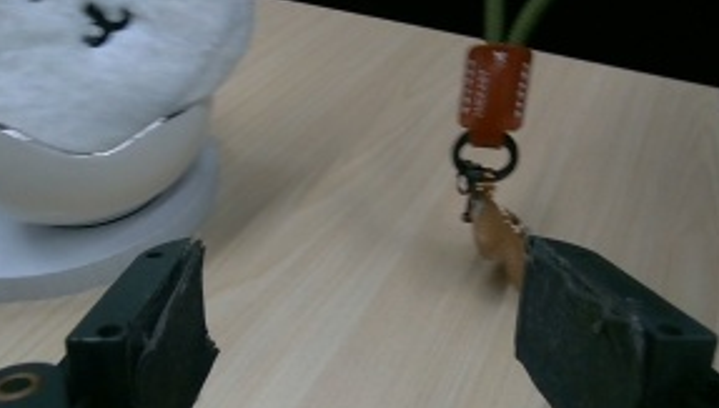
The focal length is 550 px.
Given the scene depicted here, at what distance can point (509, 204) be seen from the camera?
0.30 meters

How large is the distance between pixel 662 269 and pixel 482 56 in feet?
0.47

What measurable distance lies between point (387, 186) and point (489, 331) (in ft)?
0.36

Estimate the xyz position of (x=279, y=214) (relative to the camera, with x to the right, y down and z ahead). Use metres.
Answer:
(-0.044, 0.006, 0.292)

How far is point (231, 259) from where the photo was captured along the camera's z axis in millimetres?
264

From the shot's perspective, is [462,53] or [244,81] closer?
[244,81]

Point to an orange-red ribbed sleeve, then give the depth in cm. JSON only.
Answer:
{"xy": [497, 88], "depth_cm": 22.0}

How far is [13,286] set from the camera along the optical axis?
23.0 centimetres

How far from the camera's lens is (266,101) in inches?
15.26

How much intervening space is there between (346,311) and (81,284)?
0.404 ft

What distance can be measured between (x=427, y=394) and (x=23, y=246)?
0.640 ft

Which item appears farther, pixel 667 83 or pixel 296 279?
pixel 667 83

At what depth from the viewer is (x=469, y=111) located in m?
0.23

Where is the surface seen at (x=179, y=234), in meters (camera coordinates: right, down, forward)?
(-0.091, 0.015, 0.268)

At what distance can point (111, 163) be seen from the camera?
213 millimetres

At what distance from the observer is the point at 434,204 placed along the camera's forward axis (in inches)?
11.98

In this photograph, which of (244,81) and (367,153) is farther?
(244,81)

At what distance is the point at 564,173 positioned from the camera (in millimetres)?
330
